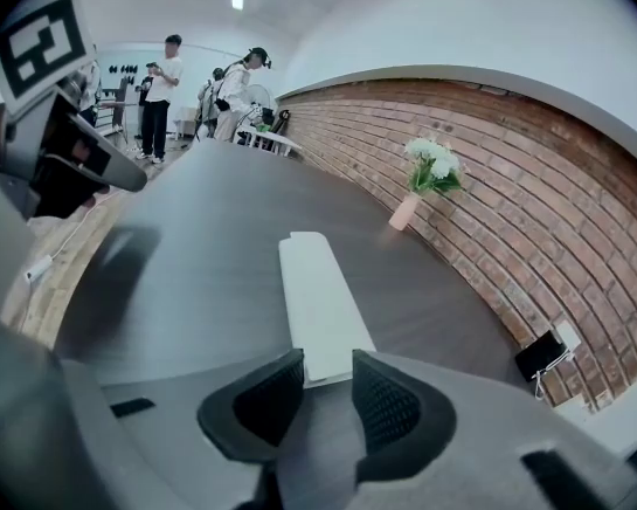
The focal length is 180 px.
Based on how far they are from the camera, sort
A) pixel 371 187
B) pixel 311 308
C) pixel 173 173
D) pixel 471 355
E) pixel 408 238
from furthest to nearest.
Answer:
pixel 371 187, pixel 408 238, pixel 173 173, pixel 471 355, pixel 311 308

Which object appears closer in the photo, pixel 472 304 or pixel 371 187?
pixel 472 304

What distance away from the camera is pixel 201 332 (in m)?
0.111

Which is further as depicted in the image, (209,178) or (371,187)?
(371,187)

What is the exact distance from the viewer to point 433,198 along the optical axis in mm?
612

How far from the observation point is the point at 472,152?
466 mm

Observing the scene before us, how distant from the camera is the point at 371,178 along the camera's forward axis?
90.8cm

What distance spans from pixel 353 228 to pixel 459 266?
43.8 centimetres

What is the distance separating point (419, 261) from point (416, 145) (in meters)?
0.331

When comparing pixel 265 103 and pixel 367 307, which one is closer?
pixel 367 307

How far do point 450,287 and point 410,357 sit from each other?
315 millimetres

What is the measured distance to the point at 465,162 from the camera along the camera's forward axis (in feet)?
1.615

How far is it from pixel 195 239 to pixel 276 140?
1.714 m

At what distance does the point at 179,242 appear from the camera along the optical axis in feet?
0.539

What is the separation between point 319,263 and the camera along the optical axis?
0.180 m

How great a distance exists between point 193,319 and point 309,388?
102 millimetres

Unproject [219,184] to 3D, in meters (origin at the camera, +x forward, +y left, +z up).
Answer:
(0.303, 0.188, 0.134)

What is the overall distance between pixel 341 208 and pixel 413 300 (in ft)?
0.991

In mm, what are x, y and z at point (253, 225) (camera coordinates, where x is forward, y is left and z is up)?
(243, 93, 43)

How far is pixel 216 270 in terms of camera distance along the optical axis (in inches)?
6.30

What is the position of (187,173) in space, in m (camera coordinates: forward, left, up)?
(0.291, 0.257, 0.161)

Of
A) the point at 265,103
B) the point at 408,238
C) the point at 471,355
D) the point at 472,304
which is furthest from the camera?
the point at 265,103

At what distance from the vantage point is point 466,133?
0.475 metres
